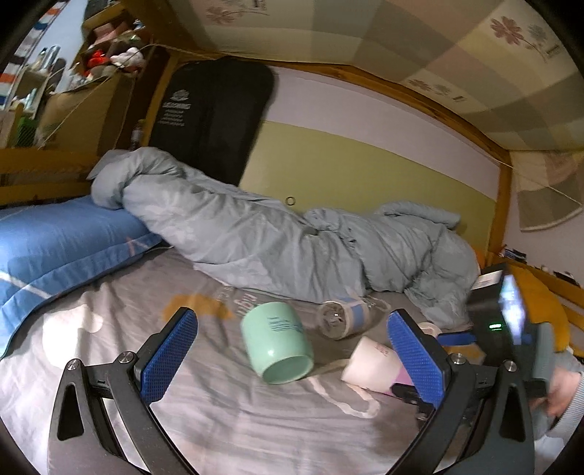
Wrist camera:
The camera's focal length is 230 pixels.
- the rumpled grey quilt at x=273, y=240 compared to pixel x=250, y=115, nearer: The rumpled grey quilt at x=273, y=240.
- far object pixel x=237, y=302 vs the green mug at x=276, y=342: Pixel x=237, y=302.
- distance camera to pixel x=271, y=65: 80.2 centimetres.
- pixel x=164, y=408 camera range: 15.7 centimetres.
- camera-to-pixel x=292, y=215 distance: 65.8 centimetres.
